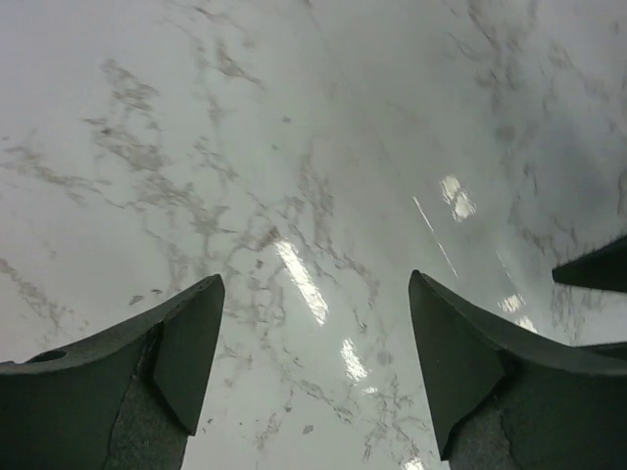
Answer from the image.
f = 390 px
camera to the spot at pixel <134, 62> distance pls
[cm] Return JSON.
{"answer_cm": 29.4}

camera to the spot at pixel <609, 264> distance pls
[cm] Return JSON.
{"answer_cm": 23.7}

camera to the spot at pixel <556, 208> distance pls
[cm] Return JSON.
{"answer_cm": 28.1}

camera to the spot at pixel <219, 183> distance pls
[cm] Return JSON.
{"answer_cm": 30.2}

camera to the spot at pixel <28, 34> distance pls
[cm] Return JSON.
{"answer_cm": 29.9}

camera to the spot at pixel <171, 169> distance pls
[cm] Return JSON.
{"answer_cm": 30.4}

